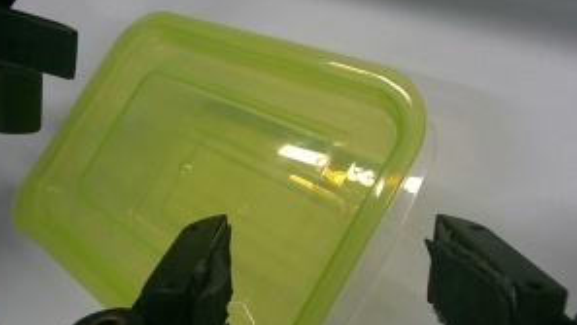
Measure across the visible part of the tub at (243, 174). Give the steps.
True size ≈ 14.8 cm
Edges: (84, 91), (370, 279)
Apparent size = sqrt((370 - 84)^2 + (279 - 91)^2) = 342 px
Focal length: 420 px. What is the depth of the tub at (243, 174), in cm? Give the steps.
Depth = focal length * true size / apparent size = 420 * 14.8 / 342 = 18.2 cm
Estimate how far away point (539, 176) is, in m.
0.148
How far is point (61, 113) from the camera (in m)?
0.274
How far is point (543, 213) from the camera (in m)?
0.145
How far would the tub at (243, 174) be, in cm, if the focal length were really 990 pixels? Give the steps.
Depth = focal length * true size / apparent size = 990 * 14.8 / 342 = 42.8 cm
